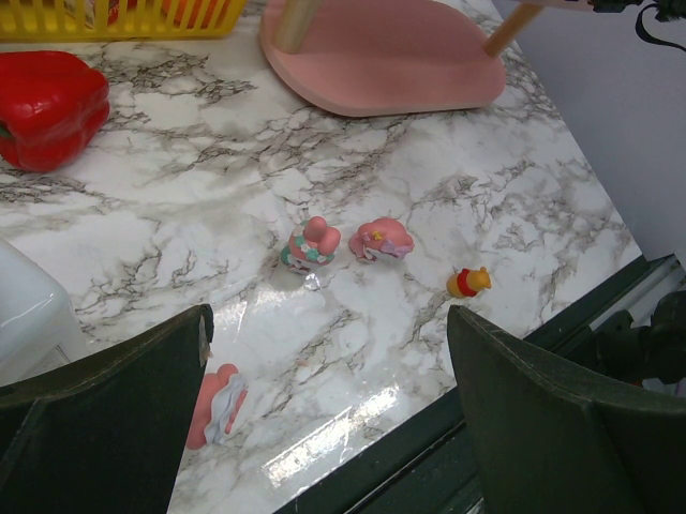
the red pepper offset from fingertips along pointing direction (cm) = 19.2
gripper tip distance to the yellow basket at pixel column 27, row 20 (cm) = 37.7
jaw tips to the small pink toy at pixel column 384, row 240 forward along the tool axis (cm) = 18.2
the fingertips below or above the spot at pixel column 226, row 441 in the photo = above
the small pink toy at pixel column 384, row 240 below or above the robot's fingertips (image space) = above
